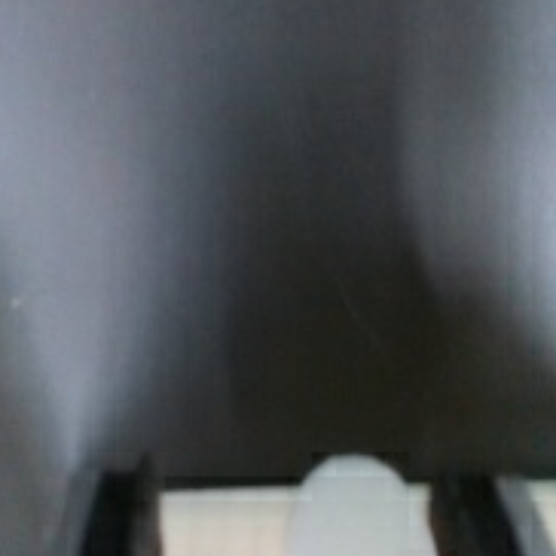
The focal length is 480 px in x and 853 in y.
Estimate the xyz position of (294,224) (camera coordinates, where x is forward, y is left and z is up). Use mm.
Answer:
(84, -3, 5)

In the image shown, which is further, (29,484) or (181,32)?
(29,484)

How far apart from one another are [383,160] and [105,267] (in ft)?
0.17

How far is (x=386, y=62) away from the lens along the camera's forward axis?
74 millimetres

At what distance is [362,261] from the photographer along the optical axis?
0.283 ft

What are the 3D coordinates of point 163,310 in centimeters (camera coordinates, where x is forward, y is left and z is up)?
(9.1, 2.2, -0.3)

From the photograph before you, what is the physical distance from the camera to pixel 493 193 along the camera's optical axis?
81mm

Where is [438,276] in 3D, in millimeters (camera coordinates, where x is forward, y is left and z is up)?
(87, -29, 0)

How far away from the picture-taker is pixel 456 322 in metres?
0.09

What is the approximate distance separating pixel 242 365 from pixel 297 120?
31 millimetres

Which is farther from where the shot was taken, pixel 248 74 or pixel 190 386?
pixel 190 386

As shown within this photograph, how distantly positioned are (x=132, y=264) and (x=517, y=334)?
7.1 centimetres

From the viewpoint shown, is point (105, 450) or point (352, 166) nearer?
point (352, 166)

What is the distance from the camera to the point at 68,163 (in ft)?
0.27

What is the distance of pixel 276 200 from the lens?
0.08m

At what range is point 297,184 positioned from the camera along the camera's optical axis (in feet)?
0.27

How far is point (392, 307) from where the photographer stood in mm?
89

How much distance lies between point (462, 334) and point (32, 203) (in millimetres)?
79

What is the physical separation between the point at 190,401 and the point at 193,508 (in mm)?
13

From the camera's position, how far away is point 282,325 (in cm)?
9.1
